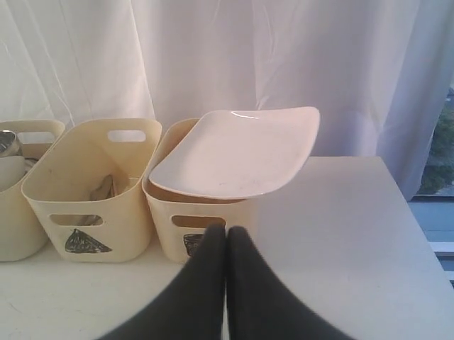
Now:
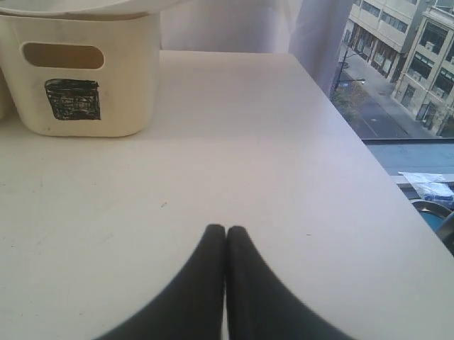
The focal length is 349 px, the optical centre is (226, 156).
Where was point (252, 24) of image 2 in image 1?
[340, 127]
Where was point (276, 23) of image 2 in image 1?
[364, 126]
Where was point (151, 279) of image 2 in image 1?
out of view
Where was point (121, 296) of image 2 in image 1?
out of view
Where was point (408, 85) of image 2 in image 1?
out of view
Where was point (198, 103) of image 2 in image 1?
[293, 225]
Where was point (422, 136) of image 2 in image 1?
out of view
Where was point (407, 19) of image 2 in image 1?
out of view
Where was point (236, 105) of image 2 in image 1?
[326, 230]
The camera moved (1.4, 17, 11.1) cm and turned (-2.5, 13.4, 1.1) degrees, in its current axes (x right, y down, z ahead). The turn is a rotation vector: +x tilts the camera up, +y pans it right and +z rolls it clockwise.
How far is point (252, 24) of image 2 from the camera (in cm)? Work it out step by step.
Same point in image 1: (340, 127)
Lens distortion: small
With the camera's turn undone = (340, 127) rotated by (2.5, -13.4, -1.1) degrees = (254, 112)
Parallax in y = 112 - 24 = 88 px
Pixels from centre = 112 - 156 = -44 px
Depth = (focal length * move down - pixels from centre * move ahead) / parallax = (349 * 17 - (-44) * 11.1) / 88 = (5933 - (-488.4)) / 88 = 6421.4 / 88 = 73.0 cm
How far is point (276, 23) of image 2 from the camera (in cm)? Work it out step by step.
Same point in image 1: (364, 126)
Lens distortion: small
With the camera's turn undone = (364, 126) rotated by (2.5, -13.4, -1.1) degrees = (276, 111)
Parallax in y = 111 - 23 = 88 px
Pixels from centre = 111 - 156 = -45 px
Depth = (focal length * move down - pixels from centre * move ahead) / parallax = (349 * 17 - (-45) * 11.1) / 88 = (5933 - (-499.5)) / 88 = 6432.5 / 88 = 73.1 cm
